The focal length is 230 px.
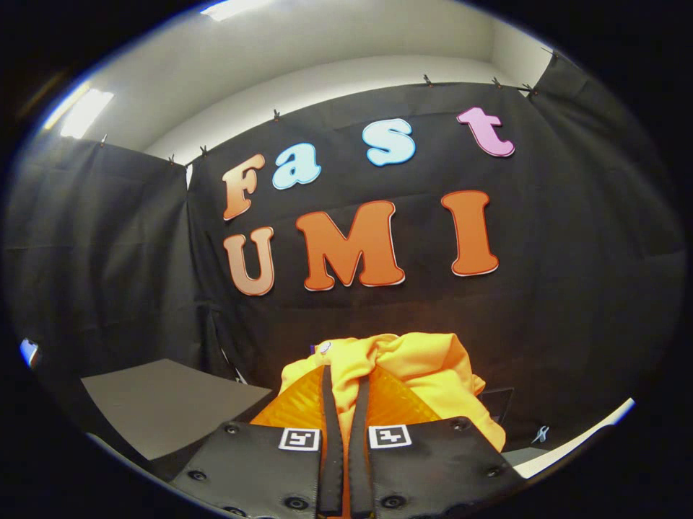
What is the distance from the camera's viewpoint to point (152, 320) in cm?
76.5

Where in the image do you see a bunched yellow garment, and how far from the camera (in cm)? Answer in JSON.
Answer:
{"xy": [411, 371], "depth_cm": 12.5}

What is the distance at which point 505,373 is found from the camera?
0.646 meters

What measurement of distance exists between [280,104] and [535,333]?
1789mm

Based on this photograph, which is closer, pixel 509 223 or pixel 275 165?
pixel 509 223

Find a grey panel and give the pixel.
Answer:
(165, 407)

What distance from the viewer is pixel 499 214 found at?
67.5 cm

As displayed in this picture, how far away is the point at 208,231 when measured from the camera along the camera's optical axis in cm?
107.5

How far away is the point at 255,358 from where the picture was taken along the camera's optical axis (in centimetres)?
104.2

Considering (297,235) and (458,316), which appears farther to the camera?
(297,235)

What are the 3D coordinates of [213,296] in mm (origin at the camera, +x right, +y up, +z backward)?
(-693, -219, -1055)

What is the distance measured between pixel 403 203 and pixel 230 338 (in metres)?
1.103

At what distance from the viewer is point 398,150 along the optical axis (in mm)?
790

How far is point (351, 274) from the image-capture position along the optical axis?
833mm

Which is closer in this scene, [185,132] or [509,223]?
[509,223]

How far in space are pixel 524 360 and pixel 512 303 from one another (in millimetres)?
305

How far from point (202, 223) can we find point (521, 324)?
156.7cm

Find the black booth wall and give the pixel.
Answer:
(562,288)

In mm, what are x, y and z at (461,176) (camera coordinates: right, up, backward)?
(416, 345, -718)

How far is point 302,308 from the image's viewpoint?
2.969ft
